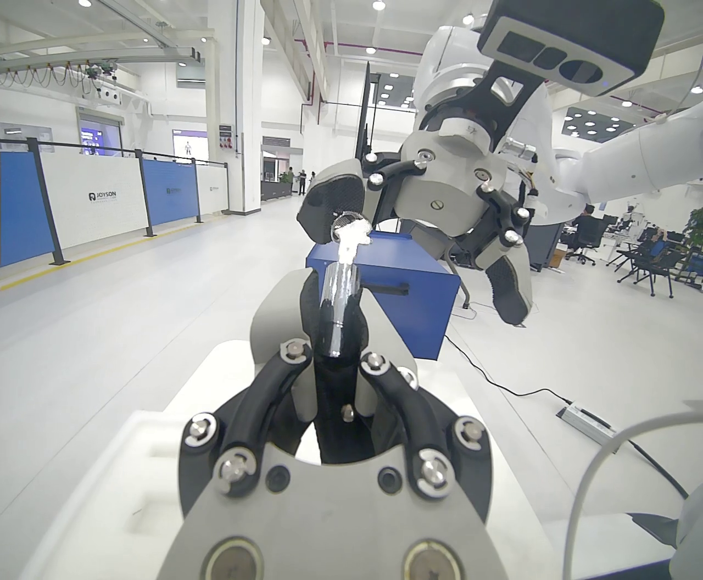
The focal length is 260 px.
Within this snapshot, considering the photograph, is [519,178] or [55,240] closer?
[519,178]

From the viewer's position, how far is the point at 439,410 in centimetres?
8.1

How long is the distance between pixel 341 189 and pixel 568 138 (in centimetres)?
954.3

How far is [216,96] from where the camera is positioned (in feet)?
16.713

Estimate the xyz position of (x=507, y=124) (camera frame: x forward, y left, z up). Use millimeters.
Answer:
(183, -125, 124)

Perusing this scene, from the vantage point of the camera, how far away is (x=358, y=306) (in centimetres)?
11.4

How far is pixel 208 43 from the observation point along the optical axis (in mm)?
4604

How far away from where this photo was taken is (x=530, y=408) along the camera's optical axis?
1.409m

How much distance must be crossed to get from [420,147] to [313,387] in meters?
0.163

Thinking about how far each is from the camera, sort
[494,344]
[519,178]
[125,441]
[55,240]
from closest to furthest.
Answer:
[519,178] → [125,441] → [494,344] → [55,240]

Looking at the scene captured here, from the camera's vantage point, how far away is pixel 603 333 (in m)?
2.375

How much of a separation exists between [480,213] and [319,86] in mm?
8170

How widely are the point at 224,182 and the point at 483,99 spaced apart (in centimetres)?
648.1

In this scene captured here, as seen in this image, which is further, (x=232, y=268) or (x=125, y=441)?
(x=232, y=268)

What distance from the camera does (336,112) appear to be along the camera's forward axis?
6.985 meters

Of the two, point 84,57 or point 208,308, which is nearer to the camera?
point 208,308

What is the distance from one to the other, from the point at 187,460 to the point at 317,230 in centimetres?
14.5

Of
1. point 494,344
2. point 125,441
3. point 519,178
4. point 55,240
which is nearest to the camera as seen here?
point 519,178

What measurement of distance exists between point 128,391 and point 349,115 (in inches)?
314.86

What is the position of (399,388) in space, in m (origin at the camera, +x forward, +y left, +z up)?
(0.080, -0.019, -0.028)

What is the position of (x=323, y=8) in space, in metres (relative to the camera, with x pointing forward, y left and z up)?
(4.989, 0.262, 5.870)

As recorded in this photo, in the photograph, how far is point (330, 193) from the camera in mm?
157

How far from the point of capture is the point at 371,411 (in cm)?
8.7
